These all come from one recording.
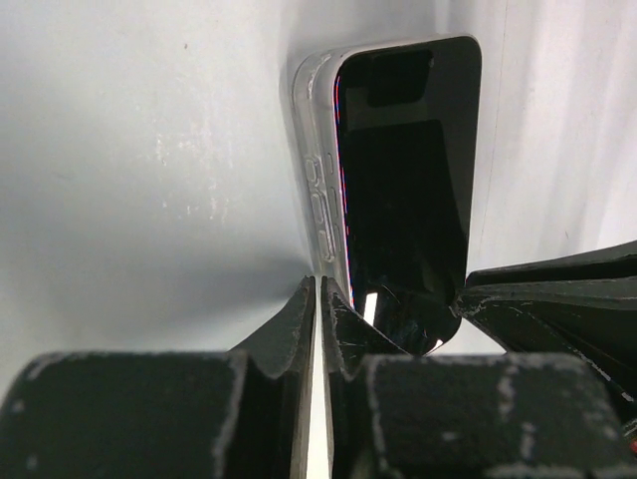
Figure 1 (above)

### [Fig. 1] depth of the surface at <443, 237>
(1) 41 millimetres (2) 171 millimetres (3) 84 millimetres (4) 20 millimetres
2

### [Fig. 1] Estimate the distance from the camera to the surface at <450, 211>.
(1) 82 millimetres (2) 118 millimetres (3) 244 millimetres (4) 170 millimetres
4

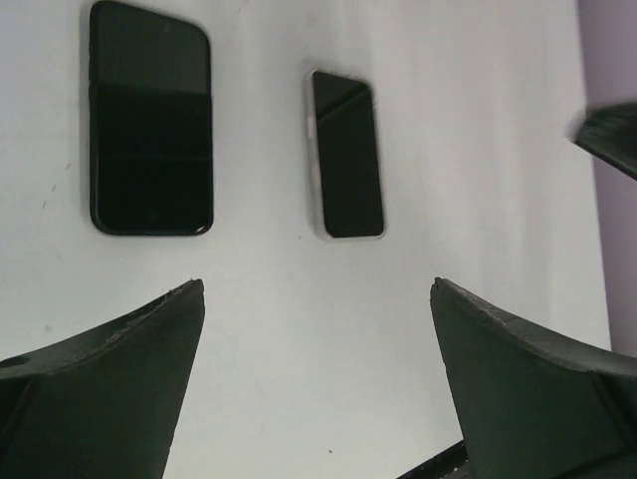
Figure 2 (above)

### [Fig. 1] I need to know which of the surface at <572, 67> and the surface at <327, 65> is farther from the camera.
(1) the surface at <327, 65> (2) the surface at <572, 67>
2

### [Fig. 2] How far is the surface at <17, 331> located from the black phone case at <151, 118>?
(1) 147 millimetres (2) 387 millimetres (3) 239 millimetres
1

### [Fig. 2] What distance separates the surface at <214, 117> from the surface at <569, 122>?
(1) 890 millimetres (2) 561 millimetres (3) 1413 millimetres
2

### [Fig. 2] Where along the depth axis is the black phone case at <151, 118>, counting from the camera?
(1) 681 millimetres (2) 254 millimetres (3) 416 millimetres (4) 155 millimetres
2

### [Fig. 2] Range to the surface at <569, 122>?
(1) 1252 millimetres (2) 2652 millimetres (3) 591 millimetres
3

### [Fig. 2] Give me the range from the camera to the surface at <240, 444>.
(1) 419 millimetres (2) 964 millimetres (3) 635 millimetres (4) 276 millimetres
4

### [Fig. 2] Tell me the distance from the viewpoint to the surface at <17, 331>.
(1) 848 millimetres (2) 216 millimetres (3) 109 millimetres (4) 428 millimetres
2

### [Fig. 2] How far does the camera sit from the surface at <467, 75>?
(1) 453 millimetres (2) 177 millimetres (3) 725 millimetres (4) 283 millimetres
1

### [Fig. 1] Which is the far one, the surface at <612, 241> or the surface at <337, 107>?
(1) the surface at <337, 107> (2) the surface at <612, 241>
2

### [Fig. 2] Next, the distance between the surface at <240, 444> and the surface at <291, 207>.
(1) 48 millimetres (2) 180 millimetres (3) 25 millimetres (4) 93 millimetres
2

